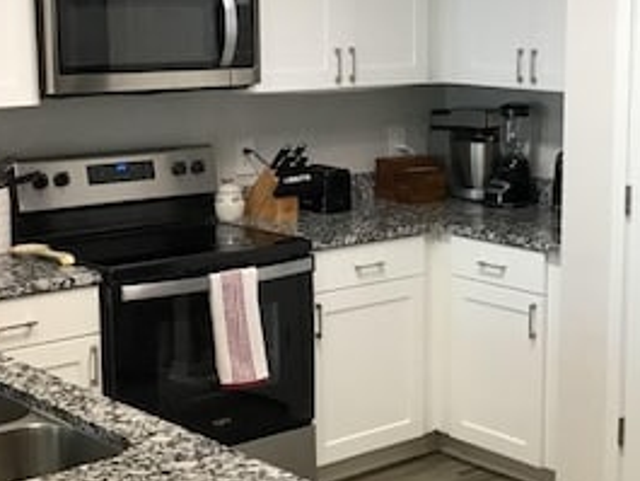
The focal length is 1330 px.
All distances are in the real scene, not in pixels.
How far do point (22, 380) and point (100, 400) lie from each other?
190 millimetres

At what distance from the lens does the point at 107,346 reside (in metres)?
3.83

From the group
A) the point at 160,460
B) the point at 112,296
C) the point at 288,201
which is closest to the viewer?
the point at 160,460

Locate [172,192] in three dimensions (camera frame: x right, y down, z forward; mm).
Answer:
(-494, -164, 4553)

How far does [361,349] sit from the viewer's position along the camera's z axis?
4.46m

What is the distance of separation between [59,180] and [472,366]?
151 cm

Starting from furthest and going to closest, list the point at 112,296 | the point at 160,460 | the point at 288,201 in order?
the point at 288,201 → the point at 112,296 → the point at 160,460

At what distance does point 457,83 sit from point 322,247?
933 mm

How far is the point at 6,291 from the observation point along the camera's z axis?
3.60 m

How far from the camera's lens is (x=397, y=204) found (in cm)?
493

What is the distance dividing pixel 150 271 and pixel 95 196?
0.59m

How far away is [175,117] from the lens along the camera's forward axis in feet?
15.2

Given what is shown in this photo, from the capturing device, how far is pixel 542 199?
4845 millimetres

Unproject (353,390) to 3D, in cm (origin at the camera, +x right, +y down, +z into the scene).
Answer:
(12, 50, 447)

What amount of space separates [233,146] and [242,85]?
49 centimetres

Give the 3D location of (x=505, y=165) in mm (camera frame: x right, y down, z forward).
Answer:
(680, -274, 4824)

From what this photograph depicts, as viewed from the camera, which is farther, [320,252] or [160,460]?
[320,252]

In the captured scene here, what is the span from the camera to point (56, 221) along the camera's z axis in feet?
14.1

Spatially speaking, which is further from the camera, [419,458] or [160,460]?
[419,458]

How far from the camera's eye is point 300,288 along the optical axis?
166 inches

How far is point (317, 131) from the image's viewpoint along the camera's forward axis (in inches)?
197

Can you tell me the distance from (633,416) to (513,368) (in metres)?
0.54

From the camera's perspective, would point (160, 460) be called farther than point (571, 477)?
No
